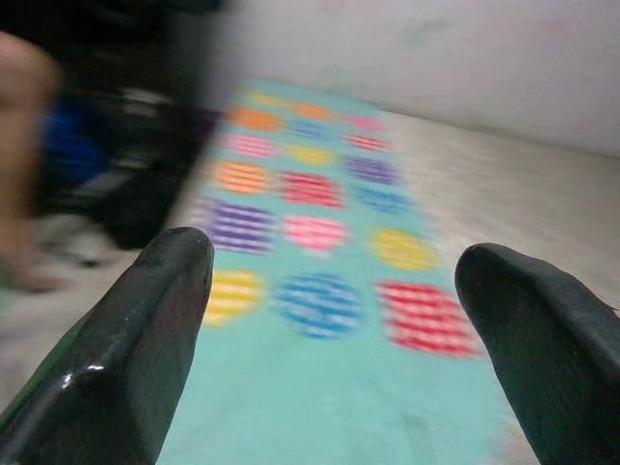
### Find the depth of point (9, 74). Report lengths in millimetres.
830 millimetres

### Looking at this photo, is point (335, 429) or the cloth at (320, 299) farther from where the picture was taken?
the cloth at (320, 299)

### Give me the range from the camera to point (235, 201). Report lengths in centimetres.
77.1 centimetres

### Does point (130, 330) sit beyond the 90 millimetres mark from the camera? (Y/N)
N

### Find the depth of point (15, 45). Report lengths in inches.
33.1 inches

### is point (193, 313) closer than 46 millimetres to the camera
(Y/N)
N

